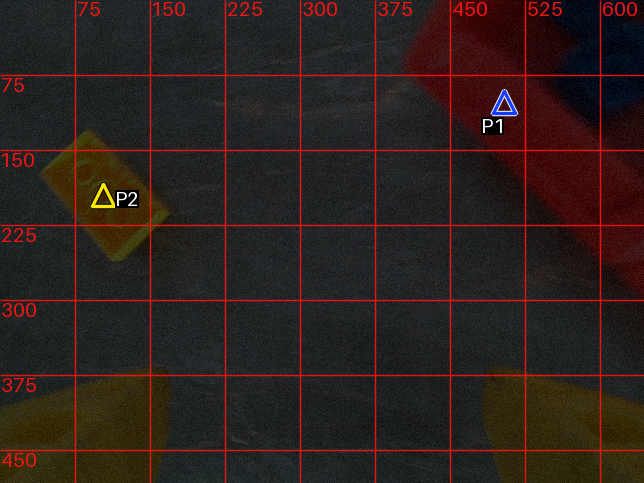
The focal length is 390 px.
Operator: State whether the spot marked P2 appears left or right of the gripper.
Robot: Left
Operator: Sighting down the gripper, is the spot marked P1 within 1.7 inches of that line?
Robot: No
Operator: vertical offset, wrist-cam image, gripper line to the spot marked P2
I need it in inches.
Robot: 0.4 inches up
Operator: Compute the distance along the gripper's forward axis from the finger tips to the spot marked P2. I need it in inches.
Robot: 4.3 inches
